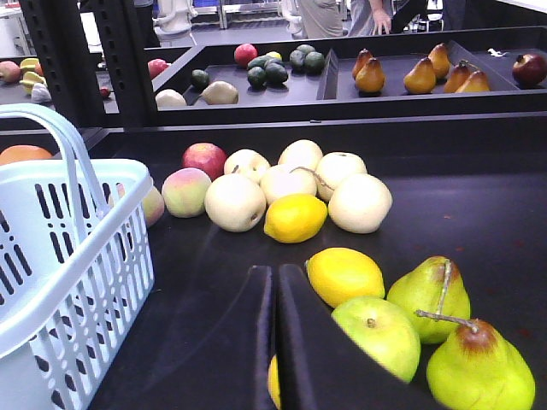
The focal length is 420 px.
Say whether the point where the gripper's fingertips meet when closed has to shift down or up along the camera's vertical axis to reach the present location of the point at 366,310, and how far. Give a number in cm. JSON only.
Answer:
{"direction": "down", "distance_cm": 7.4}

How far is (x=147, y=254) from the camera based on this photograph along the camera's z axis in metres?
0.484

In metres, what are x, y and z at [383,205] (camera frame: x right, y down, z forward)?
(0.146, 0.018, 0.552)

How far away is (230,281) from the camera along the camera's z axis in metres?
0.521

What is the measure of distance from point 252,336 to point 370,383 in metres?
0.024

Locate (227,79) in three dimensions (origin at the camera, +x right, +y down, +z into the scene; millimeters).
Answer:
(-142, -368, 1378)

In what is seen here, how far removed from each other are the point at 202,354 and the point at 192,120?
871 millimetres

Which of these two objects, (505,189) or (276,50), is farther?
(276,50)

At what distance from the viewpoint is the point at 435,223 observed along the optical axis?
0.597 meters

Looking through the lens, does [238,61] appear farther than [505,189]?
Yes

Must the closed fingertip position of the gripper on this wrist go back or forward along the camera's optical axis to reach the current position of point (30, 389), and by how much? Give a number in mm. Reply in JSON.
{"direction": "forward", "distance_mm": 180}

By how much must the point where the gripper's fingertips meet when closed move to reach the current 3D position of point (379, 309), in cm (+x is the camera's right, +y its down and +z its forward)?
(9.4, 7.3, 24.9)

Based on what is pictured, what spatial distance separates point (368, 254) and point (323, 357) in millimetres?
491

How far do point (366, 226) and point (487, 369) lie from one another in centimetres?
26.2

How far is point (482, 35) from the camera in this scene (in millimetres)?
1436

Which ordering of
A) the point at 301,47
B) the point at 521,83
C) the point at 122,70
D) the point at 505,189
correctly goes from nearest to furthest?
1. the point at 505,189
2. the point at 122,70
3. the point at 521,83
4. the point at 301,47

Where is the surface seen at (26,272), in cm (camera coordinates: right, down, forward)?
(-30.8, 10.1, 53.7)

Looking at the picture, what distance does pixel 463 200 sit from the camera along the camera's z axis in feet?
2.117

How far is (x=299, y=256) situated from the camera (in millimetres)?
553

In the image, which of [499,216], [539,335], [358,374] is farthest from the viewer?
[499,216]

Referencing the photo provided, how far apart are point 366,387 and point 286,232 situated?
48.7 centimetres

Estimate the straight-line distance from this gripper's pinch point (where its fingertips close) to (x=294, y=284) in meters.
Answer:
0.019

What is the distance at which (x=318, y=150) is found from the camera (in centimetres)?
69.9

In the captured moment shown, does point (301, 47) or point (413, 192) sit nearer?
point (413, 192)

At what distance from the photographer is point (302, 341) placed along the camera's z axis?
0.079 meters

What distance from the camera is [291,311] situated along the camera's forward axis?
0.090 meters

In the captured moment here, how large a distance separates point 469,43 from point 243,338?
1.618m
